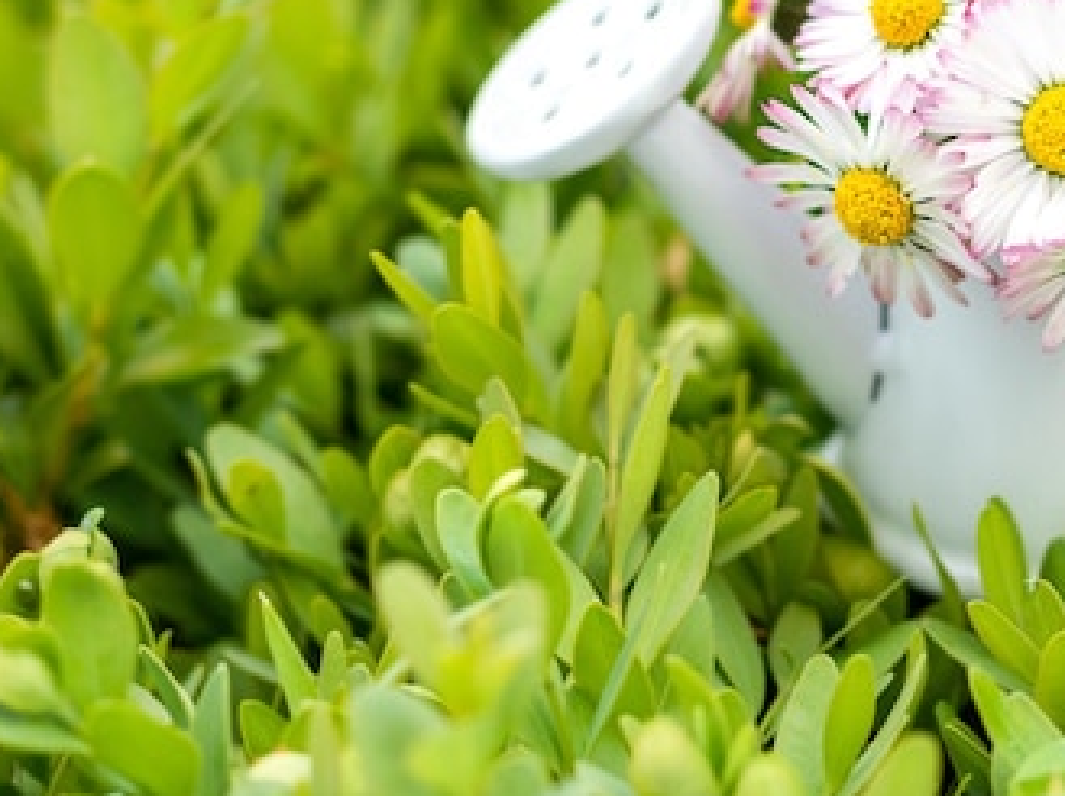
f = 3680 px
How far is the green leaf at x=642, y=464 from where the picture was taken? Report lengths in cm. 34.8
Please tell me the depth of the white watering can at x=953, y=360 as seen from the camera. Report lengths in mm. 366
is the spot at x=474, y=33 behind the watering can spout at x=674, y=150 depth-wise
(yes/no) yes
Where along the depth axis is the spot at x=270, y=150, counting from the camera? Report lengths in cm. 45.7
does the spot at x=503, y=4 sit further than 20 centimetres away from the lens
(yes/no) yes
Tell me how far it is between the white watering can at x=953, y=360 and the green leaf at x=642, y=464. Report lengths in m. 0.036
